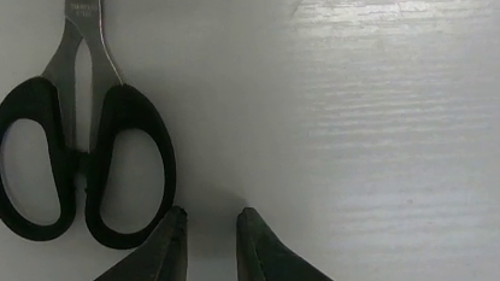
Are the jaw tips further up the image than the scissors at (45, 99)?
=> No.
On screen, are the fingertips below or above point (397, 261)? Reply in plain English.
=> The fingertips appear above point (397, 261) in the image.
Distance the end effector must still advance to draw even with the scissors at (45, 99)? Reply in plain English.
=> It's 2.1 cm.
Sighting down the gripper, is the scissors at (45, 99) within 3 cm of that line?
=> no
